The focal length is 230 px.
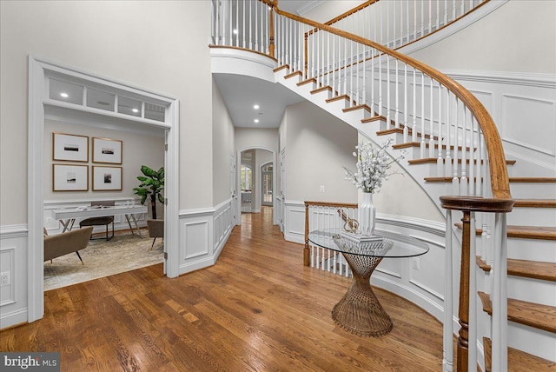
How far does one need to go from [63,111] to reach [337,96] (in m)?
5.72

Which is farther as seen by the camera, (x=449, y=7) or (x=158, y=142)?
(x=158, y=142)

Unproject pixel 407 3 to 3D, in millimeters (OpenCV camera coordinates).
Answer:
(1966, -2787, 3443)

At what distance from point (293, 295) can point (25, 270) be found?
2553 millimetres

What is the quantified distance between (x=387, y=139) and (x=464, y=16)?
1.92 meters

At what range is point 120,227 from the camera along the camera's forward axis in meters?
5.91

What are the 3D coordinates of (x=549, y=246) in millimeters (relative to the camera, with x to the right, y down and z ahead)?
(1665, 370, 1386)

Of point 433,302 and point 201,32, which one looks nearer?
point 433,302

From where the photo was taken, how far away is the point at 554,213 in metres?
1.60

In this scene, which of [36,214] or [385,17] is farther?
[385,17]

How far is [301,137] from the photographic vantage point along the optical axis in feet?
16.2

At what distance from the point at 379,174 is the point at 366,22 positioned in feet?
11.4

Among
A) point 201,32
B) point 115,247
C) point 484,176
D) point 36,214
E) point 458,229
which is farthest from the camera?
point 115,247

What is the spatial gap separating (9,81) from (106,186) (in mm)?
4289

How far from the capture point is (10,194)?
6.49 feet

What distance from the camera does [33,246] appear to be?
2.06 metres

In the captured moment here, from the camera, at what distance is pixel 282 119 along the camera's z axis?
5.70 m

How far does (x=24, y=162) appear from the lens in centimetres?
203

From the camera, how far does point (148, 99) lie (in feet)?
9.35

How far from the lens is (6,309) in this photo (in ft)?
6.43

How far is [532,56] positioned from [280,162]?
4.92 m

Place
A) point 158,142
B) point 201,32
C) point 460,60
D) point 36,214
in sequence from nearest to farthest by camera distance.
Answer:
point 36,214 < point 460,60 < point 201,32 < point 158,142

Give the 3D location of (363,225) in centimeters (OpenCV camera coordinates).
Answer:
(81, 37, 214)
